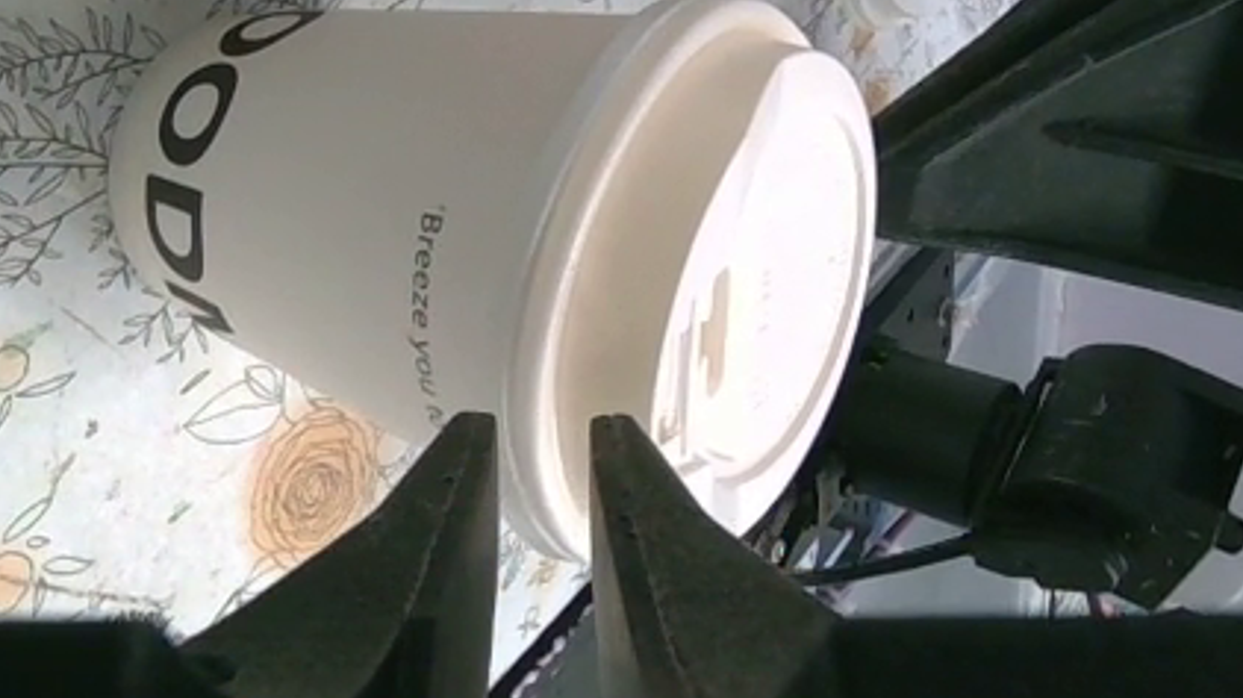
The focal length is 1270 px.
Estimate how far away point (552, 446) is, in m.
0.16
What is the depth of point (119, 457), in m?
0.25
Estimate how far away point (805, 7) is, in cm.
44.0
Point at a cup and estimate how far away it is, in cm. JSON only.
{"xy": [511, 216], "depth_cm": 16.3}
